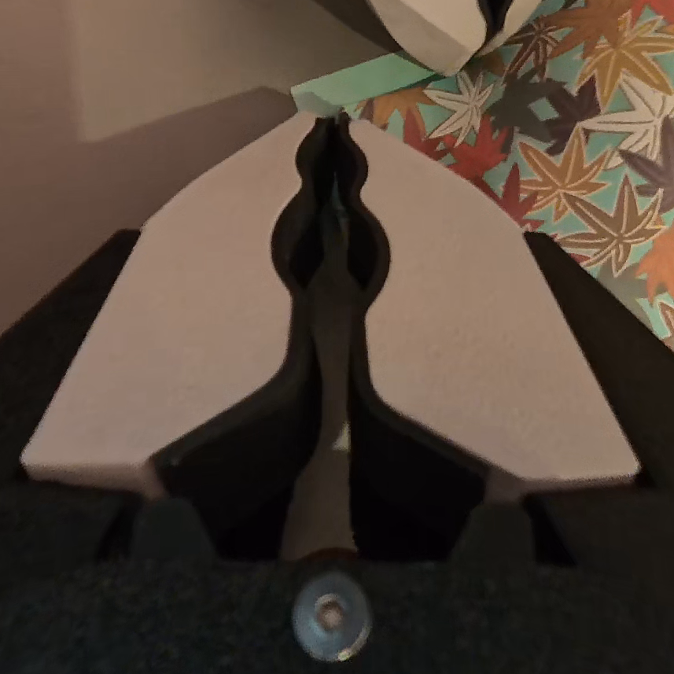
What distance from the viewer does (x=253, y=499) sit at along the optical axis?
81 mm

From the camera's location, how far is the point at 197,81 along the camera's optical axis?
0.131 meters

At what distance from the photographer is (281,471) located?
0.255 feet

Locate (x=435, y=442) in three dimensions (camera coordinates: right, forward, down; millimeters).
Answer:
(10, 71, 10)

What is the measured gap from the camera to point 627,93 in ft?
0.361

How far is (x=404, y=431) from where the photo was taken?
0.237 ft

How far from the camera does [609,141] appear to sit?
0.370 ft

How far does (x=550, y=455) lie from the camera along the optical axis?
0.230 feet

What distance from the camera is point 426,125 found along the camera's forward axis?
5.23 inches

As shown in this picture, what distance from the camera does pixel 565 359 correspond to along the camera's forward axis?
7.8 centimetres
